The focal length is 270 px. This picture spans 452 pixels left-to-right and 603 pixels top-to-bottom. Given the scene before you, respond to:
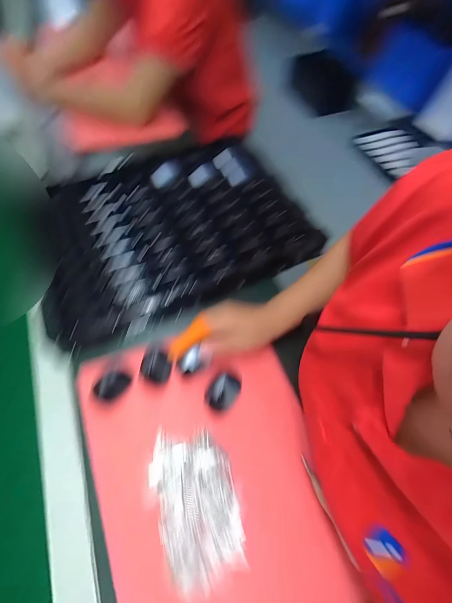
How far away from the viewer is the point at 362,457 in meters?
0.229

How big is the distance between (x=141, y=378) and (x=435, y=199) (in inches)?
13.97

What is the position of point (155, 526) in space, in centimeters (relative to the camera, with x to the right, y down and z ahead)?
(-7.6, 24.5, 29.2)

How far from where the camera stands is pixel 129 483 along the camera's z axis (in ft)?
1.026

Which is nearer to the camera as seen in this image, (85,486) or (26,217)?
(85,486)

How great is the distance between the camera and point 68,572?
28.0 cm

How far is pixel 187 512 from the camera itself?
299 millimetres

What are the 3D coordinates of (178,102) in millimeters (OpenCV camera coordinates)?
(-133, -559, 753)

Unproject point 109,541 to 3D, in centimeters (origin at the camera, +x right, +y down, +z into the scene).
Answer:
(-12.3, 25.3, 28.3)

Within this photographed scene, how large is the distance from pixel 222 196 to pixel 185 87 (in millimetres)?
423

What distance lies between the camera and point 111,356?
36.9cm

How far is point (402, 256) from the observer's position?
21.8cm

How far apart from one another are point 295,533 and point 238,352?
0.207m

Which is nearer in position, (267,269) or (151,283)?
(151,283)

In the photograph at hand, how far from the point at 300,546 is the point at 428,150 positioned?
2.368 metres

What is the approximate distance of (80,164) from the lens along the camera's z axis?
580mm

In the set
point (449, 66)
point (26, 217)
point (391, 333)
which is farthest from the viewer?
point (449, 66)

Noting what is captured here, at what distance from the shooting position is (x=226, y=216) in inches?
19.47

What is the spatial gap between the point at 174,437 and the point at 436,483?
0.857ft

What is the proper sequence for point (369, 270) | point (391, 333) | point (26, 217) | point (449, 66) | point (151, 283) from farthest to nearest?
1. point (449, 66)
2. point (26, 217)
3. point (151, 283)
4. point (369, 270)
5. point (391, 333)

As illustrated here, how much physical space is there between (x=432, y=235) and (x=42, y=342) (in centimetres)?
44.9

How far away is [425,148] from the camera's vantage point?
70.91 inches
